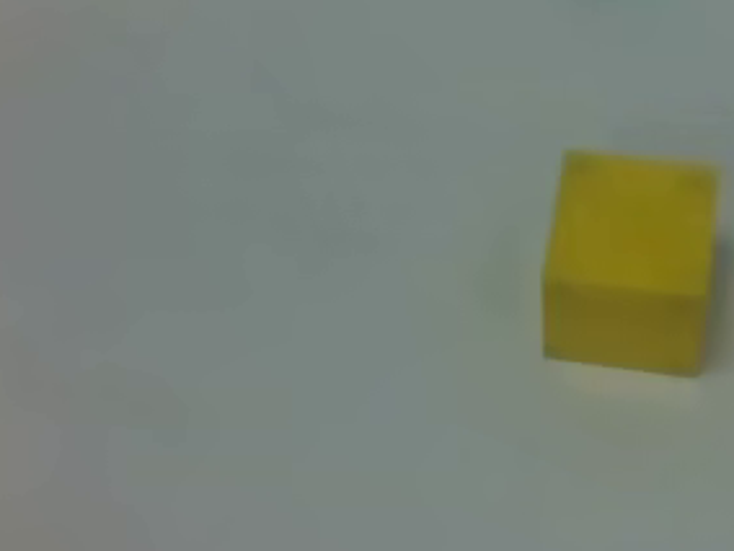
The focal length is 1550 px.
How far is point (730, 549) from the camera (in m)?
0.361
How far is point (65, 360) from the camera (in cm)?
40.4
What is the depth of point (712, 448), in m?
0.377
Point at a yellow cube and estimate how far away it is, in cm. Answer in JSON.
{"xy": [631, 241], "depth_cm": 37.4}
